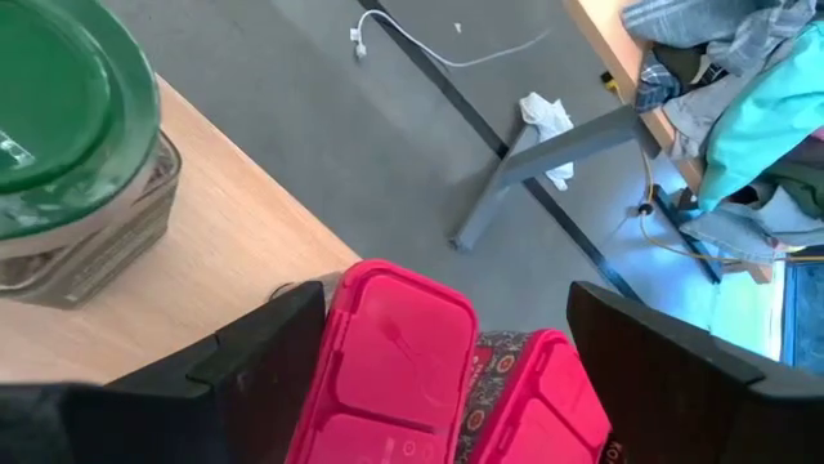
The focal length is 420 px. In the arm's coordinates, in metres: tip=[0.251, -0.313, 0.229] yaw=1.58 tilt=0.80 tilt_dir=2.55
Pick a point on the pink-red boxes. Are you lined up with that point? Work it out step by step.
Pink-red boxes: at (388, 361)
Going straight down, the gripper lands at: (431, 302)
Error right in the image: about -0.012 m
Error up in the image: about -0.016 m
Image right, in the arm's axes = (cos(yaw), sin(yaw)) = (cos(1.58), sin(1.58)) = (-0.009, 1.000)
Image up, in the arm's axes = (-sin(yaw), cos(yaw)) = (-1.000, -0.009)
Move = error right * image right + error up * image up = -0.012 * (-0.009, 1.000) + (-0.016) * (-1.000, -0.009) = (0.016, -0.012) m
Goal = tip + move = (0.251, -0.313) + (0.016, -0.012) = (0.267, -0.325) m
Length of the move = sqrt(0.016^2 + (-0.012)^2) = 0.02000 m
Lined up (within 0.02 m)? 0.02000 >= 0.02, so no
